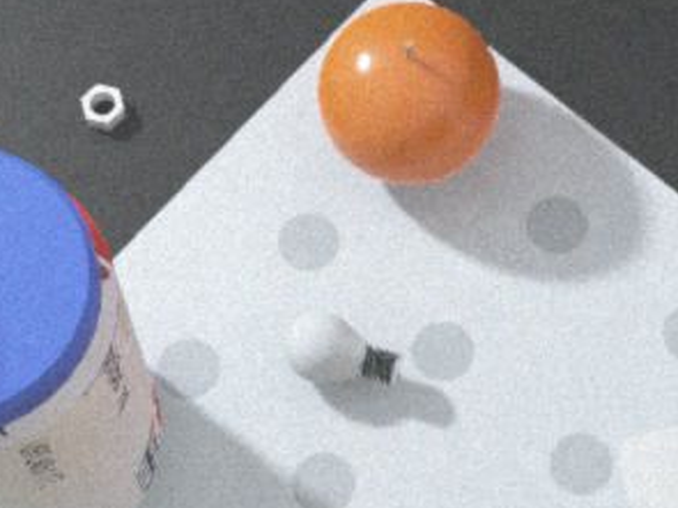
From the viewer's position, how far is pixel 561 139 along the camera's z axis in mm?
828

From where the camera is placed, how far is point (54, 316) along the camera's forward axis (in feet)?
2.13

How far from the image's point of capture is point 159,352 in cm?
80.5

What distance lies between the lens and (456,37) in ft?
2.58

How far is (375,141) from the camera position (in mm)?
782

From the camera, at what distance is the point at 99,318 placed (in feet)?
2.18
